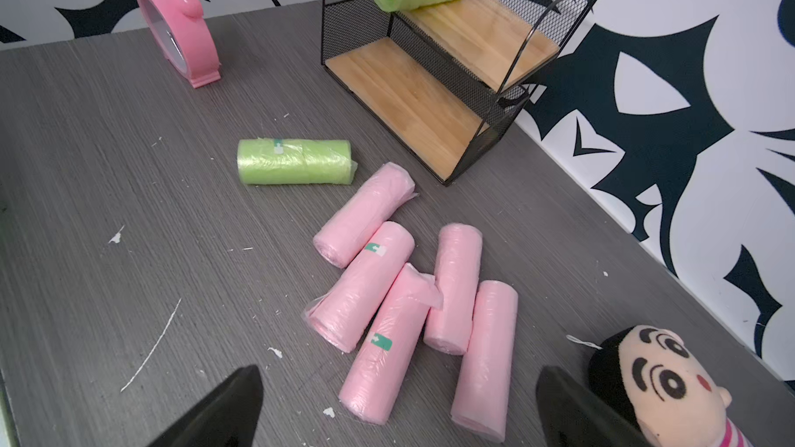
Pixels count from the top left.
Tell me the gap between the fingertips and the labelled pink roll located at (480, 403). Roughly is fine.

Around 0.23 m to the labelled pink roll located at (480, 403).

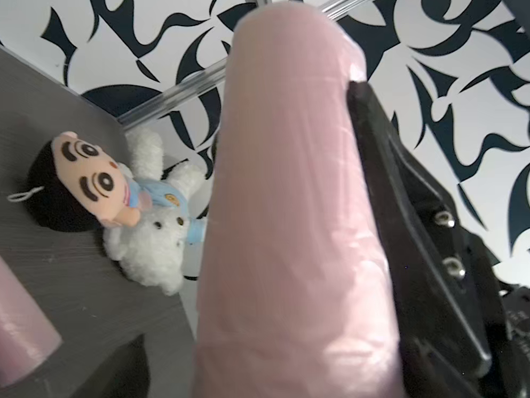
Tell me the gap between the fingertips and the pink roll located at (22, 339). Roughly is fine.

Around 0.31 m to the pink roll located at (22, 339).

